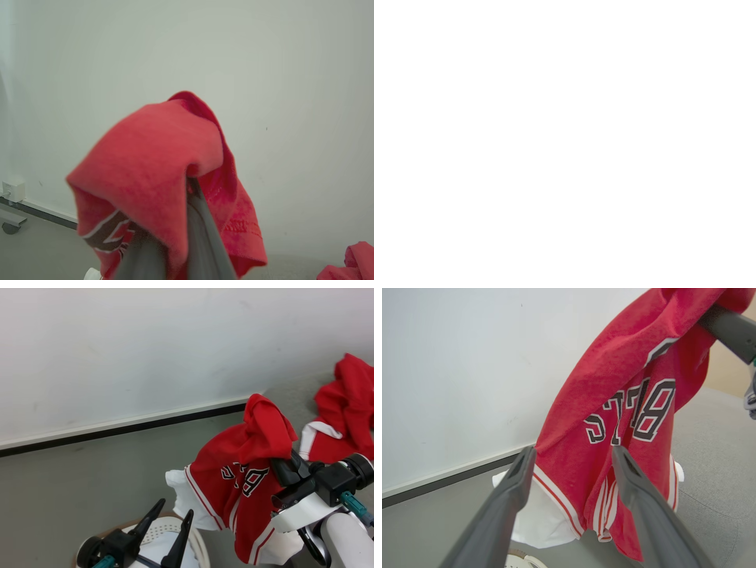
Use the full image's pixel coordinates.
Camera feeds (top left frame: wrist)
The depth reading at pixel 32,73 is 73.3 centimetres.
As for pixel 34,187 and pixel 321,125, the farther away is pixel 34,187.
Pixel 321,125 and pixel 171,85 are 46.9 centimetres apart.
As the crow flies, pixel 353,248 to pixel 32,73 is 110.9 centimetres.
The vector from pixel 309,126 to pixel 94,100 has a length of 72.2 centimetres.
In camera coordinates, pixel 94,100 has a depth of 69.8 centimetres.
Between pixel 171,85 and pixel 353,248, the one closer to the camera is pixel 353,248.
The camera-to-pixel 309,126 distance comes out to 57.1 centimetres.
